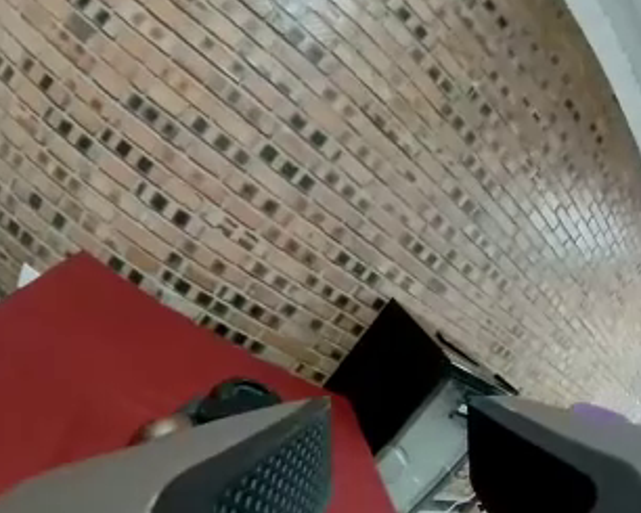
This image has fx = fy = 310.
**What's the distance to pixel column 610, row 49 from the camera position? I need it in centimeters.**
92.0 centimeters

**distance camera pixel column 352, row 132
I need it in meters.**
0.919 meters

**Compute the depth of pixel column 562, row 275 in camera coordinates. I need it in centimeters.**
127.0 centimeters

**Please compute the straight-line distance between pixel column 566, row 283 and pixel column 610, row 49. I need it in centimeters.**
124.3 centimeters

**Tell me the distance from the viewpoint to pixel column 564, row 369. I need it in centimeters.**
153.3 centimeters

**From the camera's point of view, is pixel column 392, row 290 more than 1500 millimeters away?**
no

